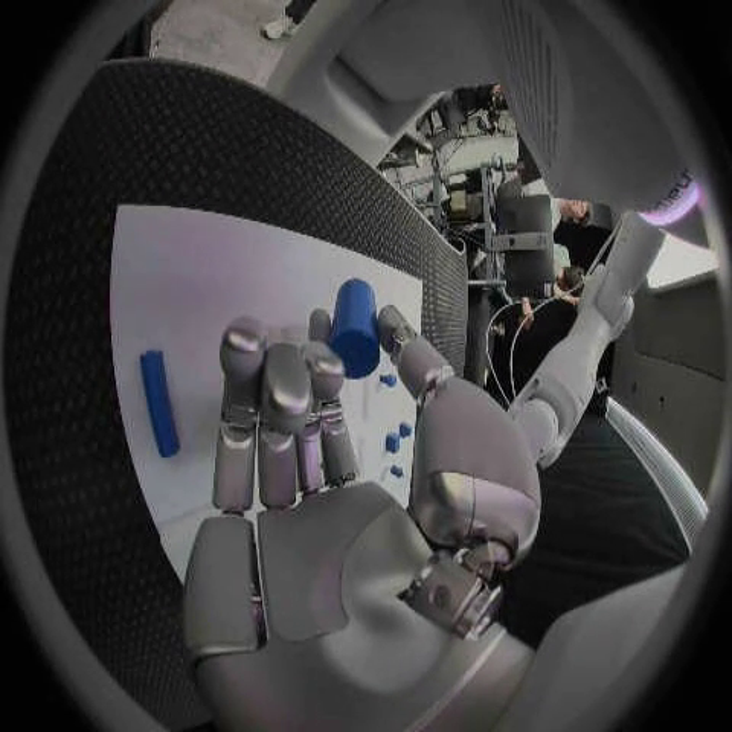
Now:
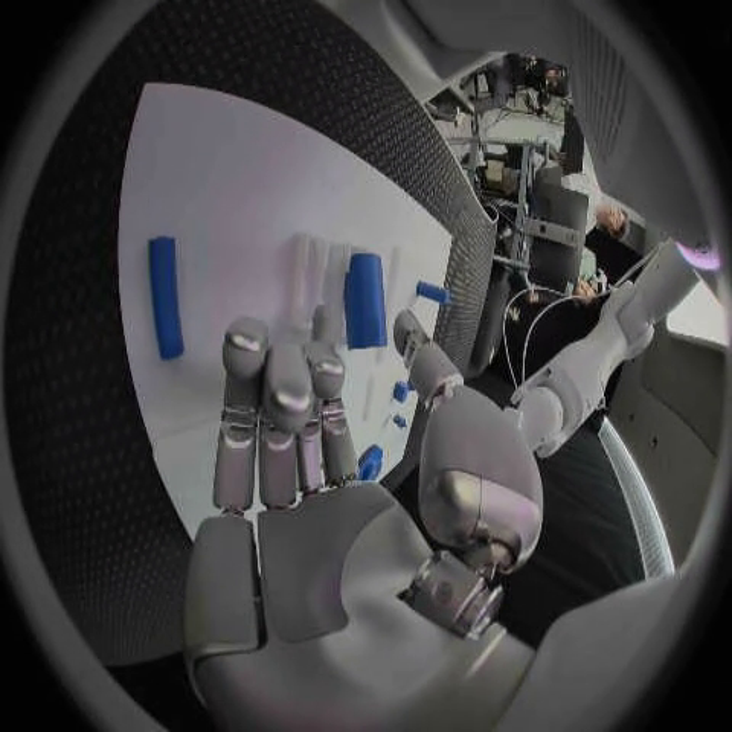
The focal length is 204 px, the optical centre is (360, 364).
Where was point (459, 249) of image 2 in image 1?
[432, 290]
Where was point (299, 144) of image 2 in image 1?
[262, 241]
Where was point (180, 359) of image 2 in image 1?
[178, 453]
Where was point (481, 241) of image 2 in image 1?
[452, 274]
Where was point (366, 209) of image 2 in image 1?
[332, 285]
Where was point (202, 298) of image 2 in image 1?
[191, 397]
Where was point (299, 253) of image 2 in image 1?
[274, 343]
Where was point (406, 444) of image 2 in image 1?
[409, 490]
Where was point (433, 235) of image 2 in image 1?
[404, 287]
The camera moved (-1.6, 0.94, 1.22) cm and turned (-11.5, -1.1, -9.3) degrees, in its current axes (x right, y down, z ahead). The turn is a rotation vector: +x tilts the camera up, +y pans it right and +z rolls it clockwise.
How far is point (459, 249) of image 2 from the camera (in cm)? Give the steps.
Same point in image 1: (432, 290)
Lens distortion: too large to triangulate
Depth by eye: about 34.1 cm
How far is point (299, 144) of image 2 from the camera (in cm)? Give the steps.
Same point in image 1: (262, 241)
Lens distortion: too large to triangulate
Depth by eye: about 10.5 cm
